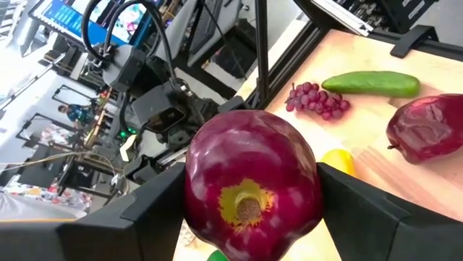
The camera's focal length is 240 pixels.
Q: In the horizontal range covered by the yellow pepper @ column 338, row 156 and the dark red apple @ column 255, row 206, is the dark red apple @ column 255, row 206 at the left or right end?
A: Left.
Q: Which direction, left or right, should a viewer glance to move from the yellow pepper @ column 338, row 156 over to the dark red apple @ column 255, row 206 in this picture?
A: Left.
Q: Under the convention that brightness falls off with distance from the lens in a depth image, which object shows up more dimly, the yellow pepper @ column 338, row 156 or the dark red apple @ column 255, row 206?
A: The yellow pepper.
